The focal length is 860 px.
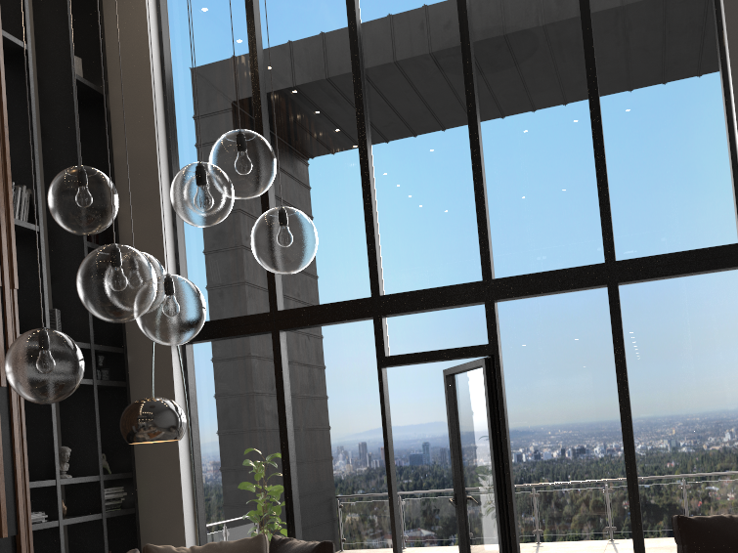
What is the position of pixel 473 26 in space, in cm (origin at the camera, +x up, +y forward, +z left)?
(184, 678, -77)

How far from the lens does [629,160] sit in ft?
20.5

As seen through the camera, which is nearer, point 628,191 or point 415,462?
point 628,191

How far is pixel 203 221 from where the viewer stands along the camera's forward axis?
98.8 inches

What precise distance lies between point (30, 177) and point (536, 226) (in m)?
3.70

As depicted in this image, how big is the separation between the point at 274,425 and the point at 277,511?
0.69m

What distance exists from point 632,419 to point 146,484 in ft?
12.5

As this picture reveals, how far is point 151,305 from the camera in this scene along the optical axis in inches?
103

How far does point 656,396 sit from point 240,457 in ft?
10.6

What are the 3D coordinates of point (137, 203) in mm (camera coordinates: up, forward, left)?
(594, 7189, 1921)

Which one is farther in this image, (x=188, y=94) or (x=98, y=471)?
(x=188, y=94)

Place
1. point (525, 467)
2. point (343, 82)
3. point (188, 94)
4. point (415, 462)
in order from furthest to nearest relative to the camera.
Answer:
point (415, 462)
point (188, 94)
point (343, 82)
point (525, 467)

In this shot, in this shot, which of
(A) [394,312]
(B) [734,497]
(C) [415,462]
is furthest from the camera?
(C) [415,462]

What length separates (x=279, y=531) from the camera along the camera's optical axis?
6624 millimetres

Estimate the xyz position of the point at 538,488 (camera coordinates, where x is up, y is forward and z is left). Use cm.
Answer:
(-152, 605, -122)

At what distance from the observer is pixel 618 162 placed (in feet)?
20.6

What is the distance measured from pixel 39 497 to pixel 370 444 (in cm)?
247

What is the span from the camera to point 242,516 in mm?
6741

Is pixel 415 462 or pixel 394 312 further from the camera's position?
pixel 415 462

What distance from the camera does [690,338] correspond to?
5913 mm

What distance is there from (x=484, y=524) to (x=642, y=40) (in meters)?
3.66

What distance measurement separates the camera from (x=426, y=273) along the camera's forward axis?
21.6 feet

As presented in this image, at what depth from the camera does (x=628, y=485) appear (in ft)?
18.9
